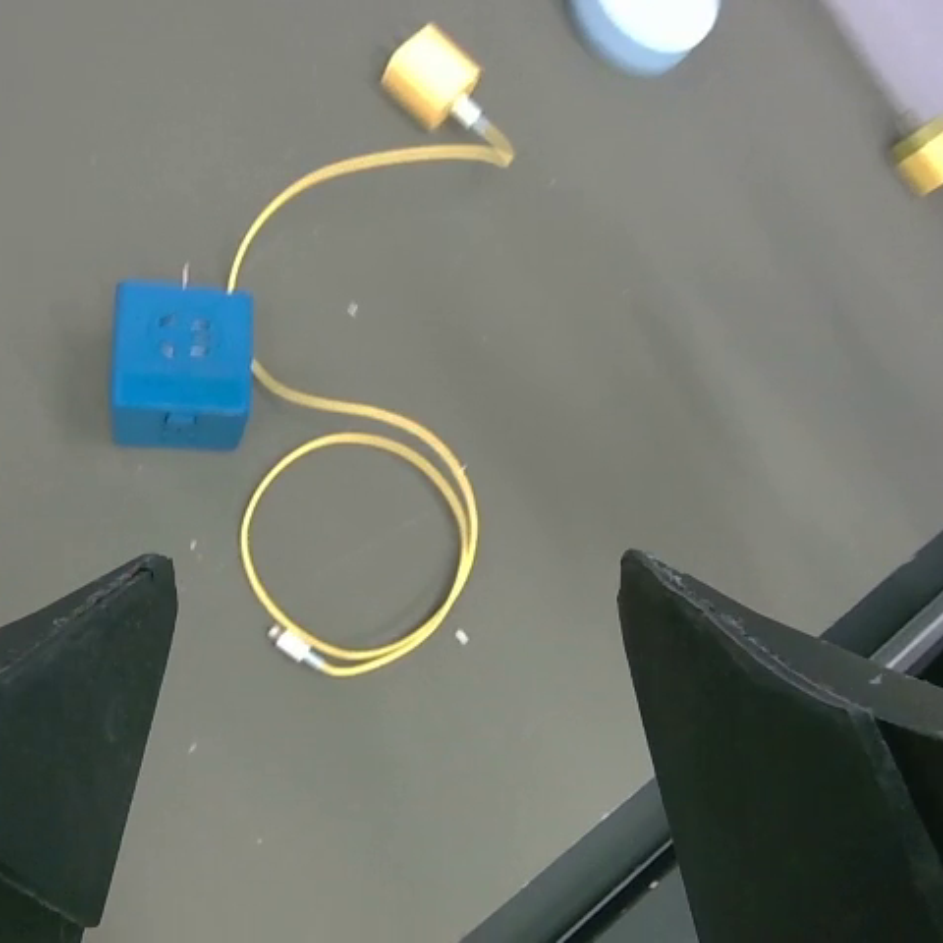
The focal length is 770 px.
Which way should the wrist shift in the image, right or left, to go from hovering above the yellow charger block located at (x=429, y=73) to hovering above the blue cube socket?

Left.

Knock the blue cube socket into the yellow charger block located at (x=429, y=73): which way does the yellow charger block located at (x=429, y=73) go on camera, left or right?

Right.

